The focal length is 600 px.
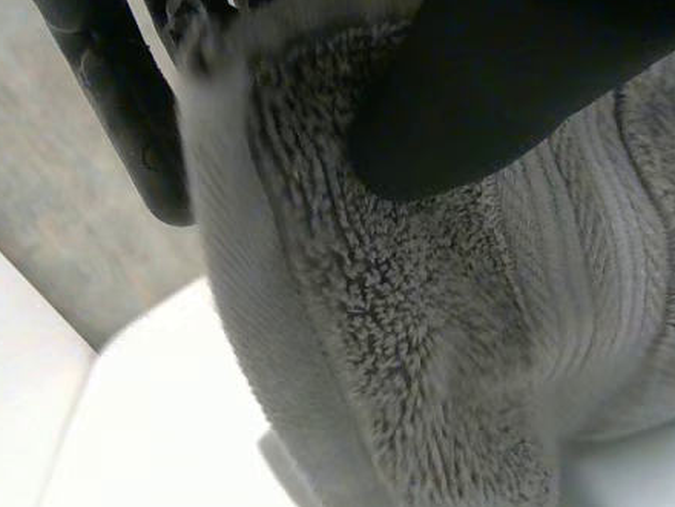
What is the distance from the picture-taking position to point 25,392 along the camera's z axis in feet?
1.909

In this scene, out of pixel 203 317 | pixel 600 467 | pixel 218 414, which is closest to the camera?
pixel 600 467

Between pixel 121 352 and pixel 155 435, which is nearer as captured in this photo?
pixel 155 435

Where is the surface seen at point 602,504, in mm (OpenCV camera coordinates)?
(106, 101, 245)

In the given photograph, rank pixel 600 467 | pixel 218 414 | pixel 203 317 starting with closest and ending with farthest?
pixel 600 467
pixel 218 414
pixel 203 317

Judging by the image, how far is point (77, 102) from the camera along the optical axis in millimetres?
628

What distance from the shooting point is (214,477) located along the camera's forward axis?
41.1cm

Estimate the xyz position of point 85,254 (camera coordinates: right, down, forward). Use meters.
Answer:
(-0.288, 0.000, 0.693)

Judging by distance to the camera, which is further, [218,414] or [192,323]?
[192,323]

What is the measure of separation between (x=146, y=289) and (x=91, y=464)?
9.55 inches

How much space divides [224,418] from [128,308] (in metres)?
0.319

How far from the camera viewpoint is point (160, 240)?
70.0cm

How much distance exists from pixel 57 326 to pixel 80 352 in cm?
3.9

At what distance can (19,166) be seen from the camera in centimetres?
64.4

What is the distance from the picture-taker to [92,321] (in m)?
0.724

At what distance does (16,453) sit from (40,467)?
0.027 metres

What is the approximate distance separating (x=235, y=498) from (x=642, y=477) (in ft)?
0.781

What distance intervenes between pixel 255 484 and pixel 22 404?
305 mm

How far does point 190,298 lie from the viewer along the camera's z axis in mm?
690

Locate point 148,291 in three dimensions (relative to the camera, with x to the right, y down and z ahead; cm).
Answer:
(-22.4, 4.4, 72.2)

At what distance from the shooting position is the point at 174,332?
2.110 ft

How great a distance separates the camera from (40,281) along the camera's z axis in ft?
2.280
